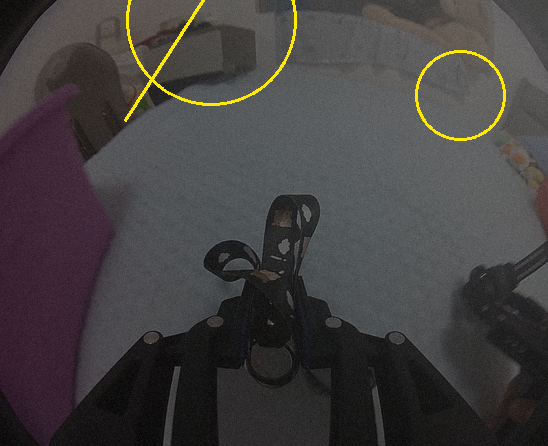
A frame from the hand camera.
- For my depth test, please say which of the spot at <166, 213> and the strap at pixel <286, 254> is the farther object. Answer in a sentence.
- Of the spot at <166, 213> and the strap at pixel <286, 254>, the more distant from the viewpoint is the spot at <166, 213>.
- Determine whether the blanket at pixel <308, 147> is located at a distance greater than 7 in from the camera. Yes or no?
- yes
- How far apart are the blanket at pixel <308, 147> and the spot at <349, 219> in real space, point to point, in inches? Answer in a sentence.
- The estimated distance from the spot at <349, 219> to the blanket at pixel <308, 147> is 6.1 in.
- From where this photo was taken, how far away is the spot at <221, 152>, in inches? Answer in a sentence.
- As far as I can tell, the spot at <221, 152> is 12.2 in from the camera.
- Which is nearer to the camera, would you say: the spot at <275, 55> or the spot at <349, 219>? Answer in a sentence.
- Between the spot at <275, 55> and the spot at <349, 219>, the one closer to the camera is the spot at <349, 219>.
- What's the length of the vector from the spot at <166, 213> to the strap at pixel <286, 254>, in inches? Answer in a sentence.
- A straight line from the spot at <166, 213> to the strap at pixel <286, 254> would be 7.1 in long.
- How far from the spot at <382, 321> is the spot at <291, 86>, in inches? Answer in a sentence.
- From the spot at <291, 86> to the spot at <382, 321> it is 29.4 in.
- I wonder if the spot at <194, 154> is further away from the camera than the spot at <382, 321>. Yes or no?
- yes
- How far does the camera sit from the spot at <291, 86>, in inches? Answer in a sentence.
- The camera sees the spot at <291, 86> at a depth of 24.3 in.
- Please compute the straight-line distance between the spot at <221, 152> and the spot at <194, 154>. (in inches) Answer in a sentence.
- In the real scene, the spot at <221, 152> and the spot at <194, 154> are separated by 1.8 in, point to point.
